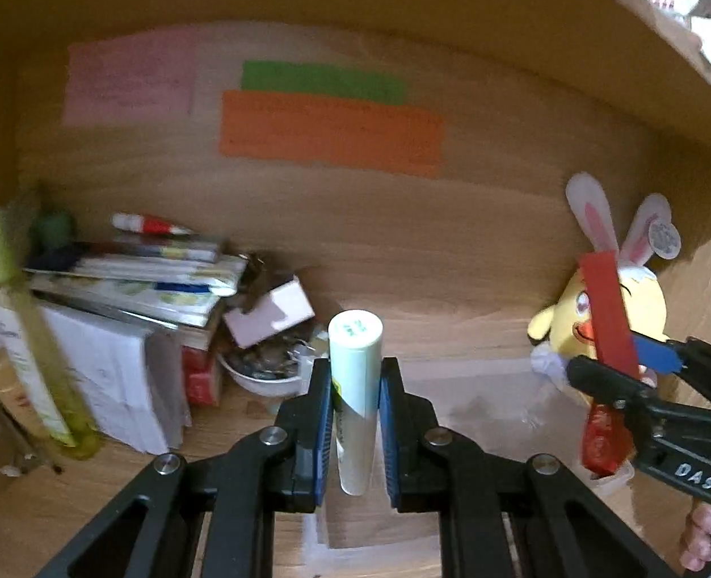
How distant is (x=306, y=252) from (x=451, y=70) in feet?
0.757

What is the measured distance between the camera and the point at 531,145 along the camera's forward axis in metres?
0.317

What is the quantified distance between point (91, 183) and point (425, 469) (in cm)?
37.6

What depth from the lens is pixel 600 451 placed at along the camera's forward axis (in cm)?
13.8

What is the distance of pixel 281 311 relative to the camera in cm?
28.9

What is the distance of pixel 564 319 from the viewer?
1.200 ft

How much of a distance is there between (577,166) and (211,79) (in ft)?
1.318

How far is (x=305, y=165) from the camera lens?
0.997 ft

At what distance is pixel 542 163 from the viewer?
1.080 feet

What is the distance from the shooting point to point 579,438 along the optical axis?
31.0 cm

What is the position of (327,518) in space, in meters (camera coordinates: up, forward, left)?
(-0.176, 0.226, 0.021)

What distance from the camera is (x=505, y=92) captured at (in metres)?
0.286

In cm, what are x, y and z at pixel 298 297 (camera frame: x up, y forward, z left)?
(-0.7, 28.9, 4.8)

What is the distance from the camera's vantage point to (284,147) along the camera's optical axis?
0.292 metres

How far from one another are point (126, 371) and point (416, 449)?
20.3 cm

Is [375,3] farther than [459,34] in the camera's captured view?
No

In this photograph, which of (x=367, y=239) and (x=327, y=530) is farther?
(x=367, y=239)

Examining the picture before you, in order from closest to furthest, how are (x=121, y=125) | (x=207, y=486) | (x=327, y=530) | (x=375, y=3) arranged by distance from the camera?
(x=207, y=486), (x=375, y=3), (x=327, y=530), (x=121, y=125)

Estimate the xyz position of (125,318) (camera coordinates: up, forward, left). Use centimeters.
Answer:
(-2.0, 19.4, 15.3)

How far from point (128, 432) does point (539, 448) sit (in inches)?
15.33

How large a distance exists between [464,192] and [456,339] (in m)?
0.190

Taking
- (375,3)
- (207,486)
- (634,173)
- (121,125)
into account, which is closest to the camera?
(207,486)

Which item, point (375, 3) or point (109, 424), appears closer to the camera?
point (375, 3)
